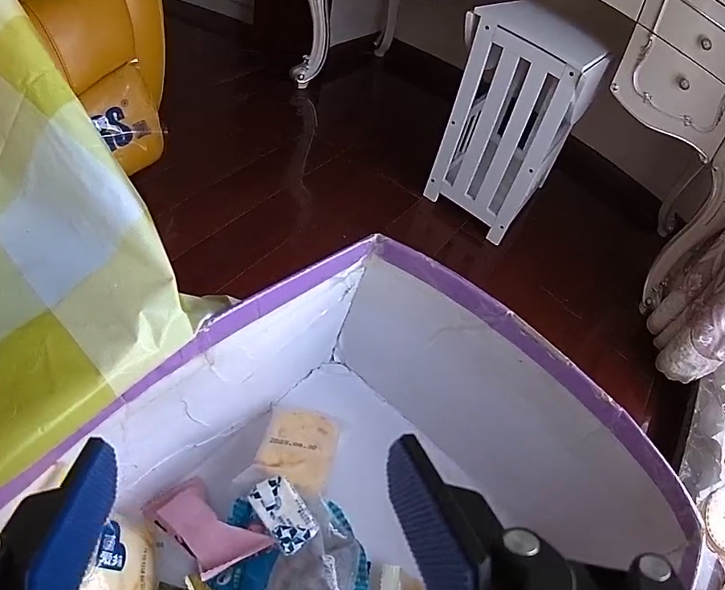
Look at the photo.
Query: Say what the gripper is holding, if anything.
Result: Nothing; its jaws are open.
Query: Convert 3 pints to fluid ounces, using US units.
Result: 48 fluid ounces
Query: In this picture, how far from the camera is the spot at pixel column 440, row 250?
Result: 43.7 in
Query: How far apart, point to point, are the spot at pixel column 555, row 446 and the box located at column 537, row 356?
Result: 2.2 in
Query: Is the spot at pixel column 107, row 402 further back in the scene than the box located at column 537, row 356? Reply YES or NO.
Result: NO
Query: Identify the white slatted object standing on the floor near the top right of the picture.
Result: It looks like a small white piece of furniture with slatted sides, such as a stool or stand.
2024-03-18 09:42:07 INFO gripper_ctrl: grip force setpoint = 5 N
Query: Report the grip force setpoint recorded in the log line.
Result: The grip force setpoint is 5 N.
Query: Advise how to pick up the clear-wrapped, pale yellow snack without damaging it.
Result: Grip it gently by the edges to avoid crushing it.
